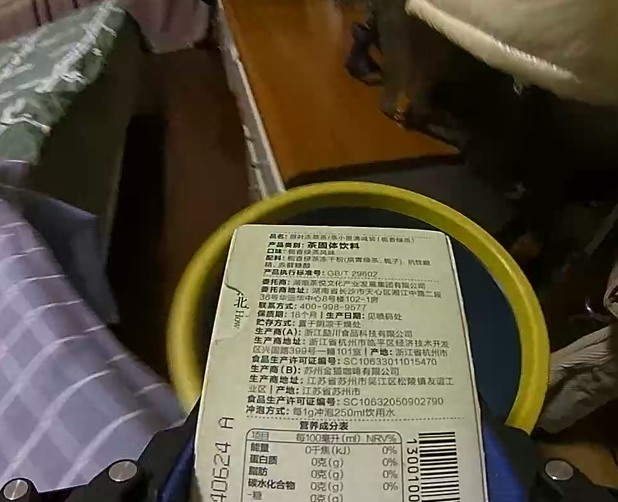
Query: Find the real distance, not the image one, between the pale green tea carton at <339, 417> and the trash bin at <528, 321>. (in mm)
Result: 194 mm or so.
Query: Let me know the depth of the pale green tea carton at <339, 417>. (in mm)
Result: Estimated at 88 mm.
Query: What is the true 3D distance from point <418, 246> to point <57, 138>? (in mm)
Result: Just about 899 mm.
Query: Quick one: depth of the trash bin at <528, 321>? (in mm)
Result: It's roughly 226 mm from the lens.
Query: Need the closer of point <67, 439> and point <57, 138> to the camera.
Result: Pretty sure it's point <67, 439>.
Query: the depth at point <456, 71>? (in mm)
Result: Close to 483 mm.
